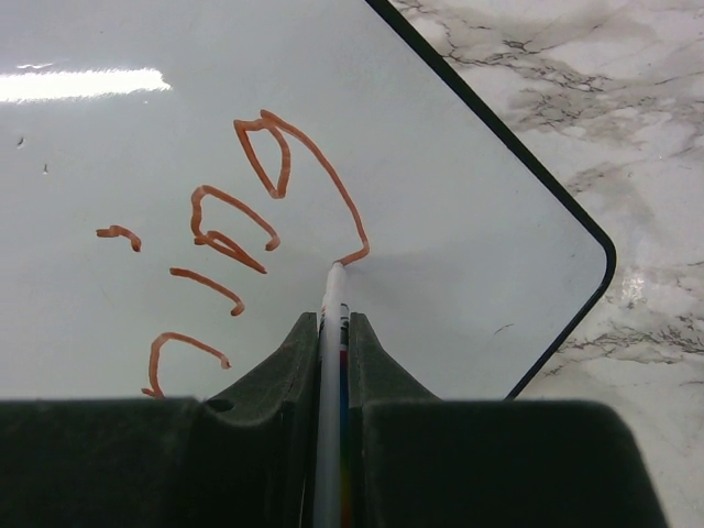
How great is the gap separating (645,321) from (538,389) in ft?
0.242

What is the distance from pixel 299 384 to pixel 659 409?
9.95 inches

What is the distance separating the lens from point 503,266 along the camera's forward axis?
0.218m

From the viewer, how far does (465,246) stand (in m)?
0.207

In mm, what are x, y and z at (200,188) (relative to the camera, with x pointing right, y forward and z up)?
(-58, 162, 29)

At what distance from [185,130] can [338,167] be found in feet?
0.192

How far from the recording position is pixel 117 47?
0.139 meters

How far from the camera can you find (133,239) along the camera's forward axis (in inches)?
6.39

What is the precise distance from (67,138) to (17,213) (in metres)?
0.032

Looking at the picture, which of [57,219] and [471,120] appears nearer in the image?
[57,219]

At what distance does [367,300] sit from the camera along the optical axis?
200 mm

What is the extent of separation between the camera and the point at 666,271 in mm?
251

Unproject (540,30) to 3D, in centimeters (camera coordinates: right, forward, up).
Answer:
(12.2, 28.1, 15.6)

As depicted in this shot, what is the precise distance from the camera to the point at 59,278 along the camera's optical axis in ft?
0.522

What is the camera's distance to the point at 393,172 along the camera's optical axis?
0.598 ft

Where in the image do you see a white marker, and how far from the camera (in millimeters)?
(332, 331), 134 millimeters

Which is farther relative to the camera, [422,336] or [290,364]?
[422,336]

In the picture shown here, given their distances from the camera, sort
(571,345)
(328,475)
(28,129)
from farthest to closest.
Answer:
(571,345) → (28,129) → (328,475)
